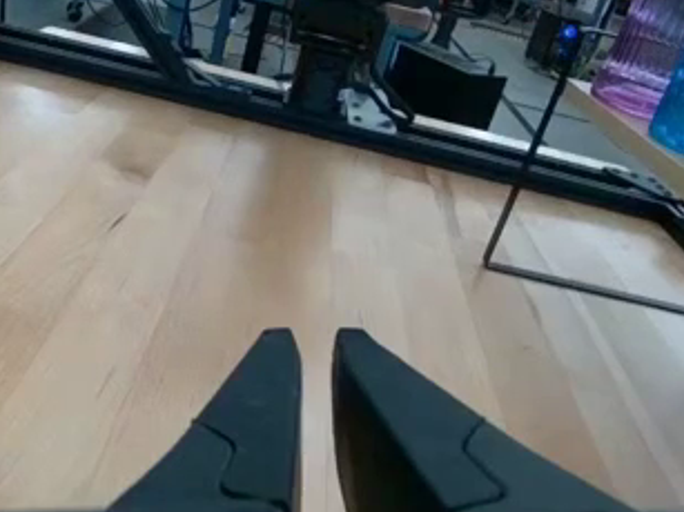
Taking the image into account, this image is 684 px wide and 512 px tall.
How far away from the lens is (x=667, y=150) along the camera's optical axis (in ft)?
1.243

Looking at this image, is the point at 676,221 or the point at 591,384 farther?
the point at 676,221

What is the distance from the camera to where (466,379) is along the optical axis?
16.53 inches

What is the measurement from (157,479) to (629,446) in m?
0.391

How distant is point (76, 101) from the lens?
2.158 ft

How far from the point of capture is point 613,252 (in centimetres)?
66.9

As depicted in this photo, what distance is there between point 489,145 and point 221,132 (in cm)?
29.4

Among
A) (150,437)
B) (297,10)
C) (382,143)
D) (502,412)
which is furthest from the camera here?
(382,143)

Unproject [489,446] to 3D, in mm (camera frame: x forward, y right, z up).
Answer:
(72, 14, -18)

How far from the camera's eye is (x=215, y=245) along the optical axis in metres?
0.474

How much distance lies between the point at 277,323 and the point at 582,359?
200 millimetres

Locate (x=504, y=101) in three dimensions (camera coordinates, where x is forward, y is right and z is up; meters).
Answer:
(3.393, 0.720, 0.702)

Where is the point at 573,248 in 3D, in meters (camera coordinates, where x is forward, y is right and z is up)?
(0.653, 0.195, 0.007)

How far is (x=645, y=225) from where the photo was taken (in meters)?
0.764

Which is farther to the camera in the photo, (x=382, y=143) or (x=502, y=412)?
(x=382, y=143)

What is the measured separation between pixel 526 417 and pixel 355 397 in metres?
0.338

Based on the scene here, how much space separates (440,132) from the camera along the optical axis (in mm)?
797

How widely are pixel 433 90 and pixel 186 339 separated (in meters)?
2.869

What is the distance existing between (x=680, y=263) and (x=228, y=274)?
0.443m

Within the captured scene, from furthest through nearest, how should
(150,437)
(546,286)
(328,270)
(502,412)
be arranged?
(546,286) → (328,270) → (502,412) → (150,437)

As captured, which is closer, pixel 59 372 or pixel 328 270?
pixel 59 372

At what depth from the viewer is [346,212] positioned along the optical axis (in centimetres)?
58.7

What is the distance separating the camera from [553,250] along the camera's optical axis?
0.635 m
